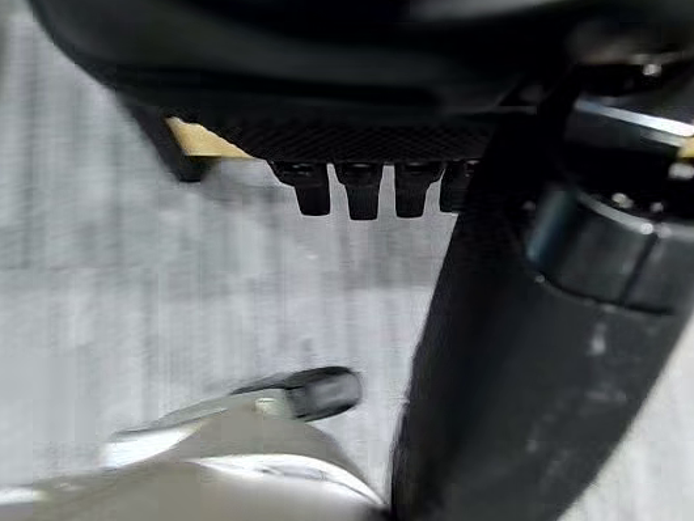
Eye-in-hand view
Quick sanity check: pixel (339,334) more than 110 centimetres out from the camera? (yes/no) No
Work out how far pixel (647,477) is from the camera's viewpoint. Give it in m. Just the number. 0.610
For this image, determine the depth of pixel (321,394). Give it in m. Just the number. 0.542
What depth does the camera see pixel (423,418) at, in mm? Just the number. 69
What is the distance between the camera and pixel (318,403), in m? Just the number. 0.537
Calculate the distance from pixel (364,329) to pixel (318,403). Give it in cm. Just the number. 13.2
